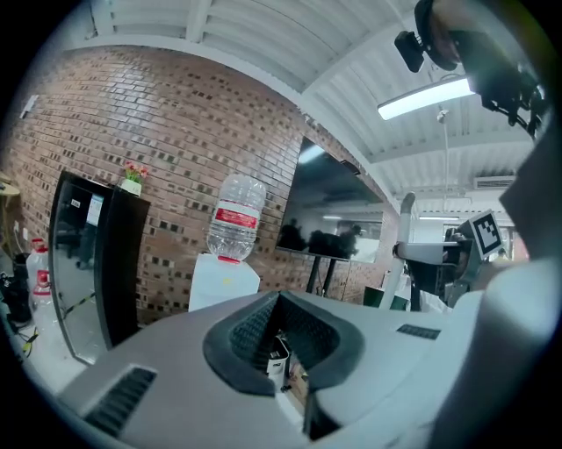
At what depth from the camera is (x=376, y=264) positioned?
8.026ft

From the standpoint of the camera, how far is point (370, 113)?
138.0cm

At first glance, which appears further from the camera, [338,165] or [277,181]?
[277,181]

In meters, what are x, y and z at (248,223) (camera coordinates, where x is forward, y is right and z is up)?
(0.641, -0.157, -0.004)

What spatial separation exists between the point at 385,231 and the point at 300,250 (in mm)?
3062

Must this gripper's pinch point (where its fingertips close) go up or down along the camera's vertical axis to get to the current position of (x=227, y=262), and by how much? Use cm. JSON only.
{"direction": "down", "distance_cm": 14.7}

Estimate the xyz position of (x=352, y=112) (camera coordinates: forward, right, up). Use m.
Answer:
(1.480, 1.060, 1.626)

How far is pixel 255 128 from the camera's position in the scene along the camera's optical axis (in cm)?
100.4

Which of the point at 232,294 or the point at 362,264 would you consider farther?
the point at 362,264

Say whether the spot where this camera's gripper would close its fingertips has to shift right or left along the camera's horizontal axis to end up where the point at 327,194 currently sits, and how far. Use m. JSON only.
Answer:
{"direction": "right", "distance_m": 0.311}

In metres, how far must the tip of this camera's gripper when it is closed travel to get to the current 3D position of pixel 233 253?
0.570

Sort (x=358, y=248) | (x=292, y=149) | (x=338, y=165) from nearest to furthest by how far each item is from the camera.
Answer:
(x=338, y=165), (x=358, y=248), (x=292, y=149)

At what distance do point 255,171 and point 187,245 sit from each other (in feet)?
2.514

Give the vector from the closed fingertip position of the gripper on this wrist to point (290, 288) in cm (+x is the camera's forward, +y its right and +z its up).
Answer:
(113.9, 8.7, -62.1)

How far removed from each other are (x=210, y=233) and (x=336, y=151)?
178.4 cm

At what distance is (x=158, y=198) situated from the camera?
2.245 feet

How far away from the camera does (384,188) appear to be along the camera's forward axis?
256.2 centimetres

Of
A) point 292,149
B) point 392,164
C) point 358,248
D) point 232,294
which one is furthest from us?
point 392,164

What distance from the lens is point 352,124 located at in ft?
5.522

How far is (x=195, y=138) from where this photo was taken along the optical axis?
77.4 centimetres

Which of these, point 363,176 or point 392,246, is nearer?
point 363,176

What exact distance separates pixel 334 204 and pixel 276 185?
0.518 meters

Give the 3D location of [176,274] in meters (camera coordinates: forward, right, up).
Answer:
(0.754, -0.727, -0.364)

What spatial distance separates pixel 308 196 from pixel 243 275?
0.577 m

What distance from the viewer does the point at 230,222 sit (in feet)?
1.971

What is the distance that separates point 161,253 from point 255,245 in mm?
693

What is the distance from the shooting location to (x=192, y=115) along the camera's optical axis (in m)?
0.736
